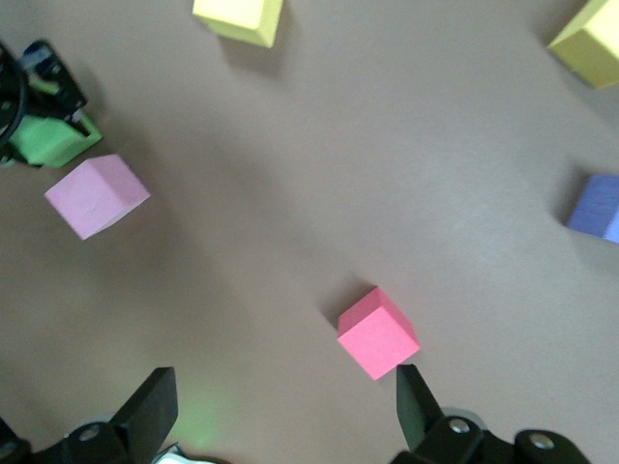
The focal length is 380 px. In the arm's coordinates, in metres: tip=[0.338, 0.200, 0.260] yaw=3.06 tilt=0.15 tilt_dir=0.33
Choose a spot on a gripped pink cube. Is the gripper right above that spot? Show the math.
Gripped pink cube: at (377, 335)
Spot straight below the gripper: (332, 245)
Error right in the image ≈ 0.050 m
Error up in the image ≈ -0.081 m
Image right, in the arm's axes = (cos(yaw), sin(yaw)) = (cos(3.06), sin(3.06)) = (-0.997, 0.082)
Image up, in the arm's axes = (-sin(yaw), cos(yaw)) = (-0.082, -0.997)
Move = error right * image right + error up * image up = 0.050 * (-0.997, 0.082) + (-0.081) * (-0.082, -0.997) = (-0.043, 0.085) m
New position = tip + move = (0.338, 0.200) + (-0.043, 0.085) = (0.295, 0.285) m
Distance to move = sqrt((-0.043)^2 + 0.085^2) = 0.095 m
Lined up (within 0.02 m)? 0.095 >= 0.02, so no
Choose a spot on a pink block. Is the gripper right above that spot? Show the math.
Pink block: at (102, 188)
Spot straight below the gripper: (332, 245)
Error right in the image ≈ -0.229 m
Error up in the image ≈ 0.068 m
Image right, in the arm's axes = (cos(yaw), sin(yaw)) = (cos(3.06), sin(3.06)) = (-0.997, 0.082)
Image up, in the arm's axes = (-sin(yaw), cos(yaw)) = (-0.082, -0.997)
Move = error right * image right + error up * image up = -0.229 * (-0.997, 0.082) + 0.068 * (-0.082, -0.997) = (0.223, -0.087) m
New position = tip + move = (0.338, 0.200) + (0.223, -0.087) = (0.561, 0.113) m
Distance to move = sqrt(0.223^2 + (-0.087)^2) = 0.239 m
Lined up (within 0.02 m)? 0.239 >= 0.02, so no
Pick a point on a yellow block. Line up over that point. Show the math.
Yellow block: at (250, 21)
Spot straight below the gripper: (332, 245)
Error right in the image ≈ -0.070 m
Error up in the image ≈ 0.218 m
Image right, in the arm's axes = (cos(yaw), sin(yaw)) = (cos(3.06), sin(3.06)) = (-0.997, 0.082)
Image up, in the arm's axes = (-sin(yaw), cos(yaw)) = (-0.082, -0.997)
Move = error right * image right + error up * image up = -0.070 * (-0.997, 0.082) + 0.218 * (-0.082, -0.997) = (0.052, -0.223) m
New position = tip + move = (0.338, 0.200) + (0.052, -0.223) = (0.390, -0.023) m
Distance to move = sqrt(0.052^2 + (-0.223)^2) = 0.229 m
Already lined up (within 0.02 m)? 0.229 >= 0.02, so no
